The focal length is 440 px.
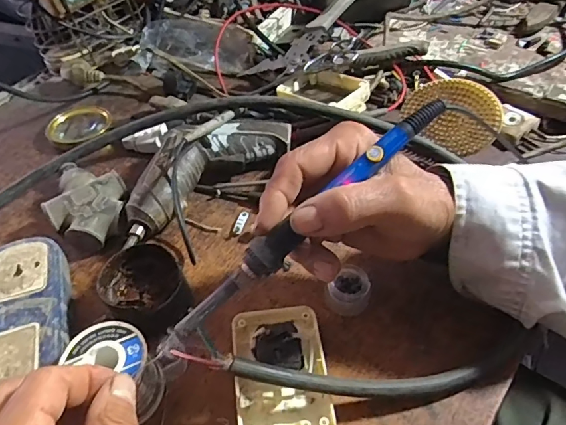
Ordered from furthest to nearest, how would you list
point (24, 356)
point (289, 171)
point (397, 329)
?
point (397, 329)
point (24, 356)
point (289, 171)

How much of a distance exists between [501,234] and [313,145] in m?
0.127

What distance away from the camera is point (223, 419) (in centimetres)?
28.6

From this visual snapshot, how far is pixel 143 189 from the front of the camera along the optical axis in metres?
0.370

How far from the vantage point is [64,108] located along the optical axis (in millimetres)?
521

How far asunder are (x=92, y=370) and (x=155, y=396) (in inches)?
2.86

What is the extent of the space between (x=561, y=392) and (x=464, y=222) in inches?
17.07

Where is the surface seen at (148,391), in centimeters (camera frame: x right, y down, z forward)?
(-8.8, 11.7, 29.2)

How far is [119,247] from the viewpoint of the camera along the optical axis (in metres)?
0.382

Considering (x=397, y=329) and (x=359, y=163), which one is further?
(x=397, y=329)

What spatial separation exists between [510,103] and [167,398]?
0.426 metres

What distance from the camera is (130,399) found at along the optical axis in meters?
0.226

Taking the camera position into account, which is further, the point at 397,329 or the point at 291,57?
the point at 291,57

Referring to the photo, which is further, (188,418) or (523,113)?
(523,113)

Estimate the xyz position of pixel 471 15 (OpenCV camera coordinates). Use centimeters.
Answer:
(24.4, -25.5, 57.6)

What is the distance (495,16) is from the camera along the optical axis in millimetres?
564

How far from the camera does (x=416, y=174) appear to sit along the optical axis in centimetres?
26.7

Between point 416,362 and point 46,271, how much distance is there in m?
0.277

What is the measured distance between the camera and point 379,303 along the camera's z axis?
33.9 centimetres

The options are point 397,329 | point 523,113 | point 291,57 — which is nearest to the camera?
point 397,329

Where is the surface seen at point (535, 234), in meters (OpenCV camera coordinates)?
(0.155, 0.014, 0.273)

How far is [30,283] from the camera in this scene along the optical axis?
12.78 inches

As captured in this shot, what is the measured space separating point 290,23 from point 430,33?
0.178 meters
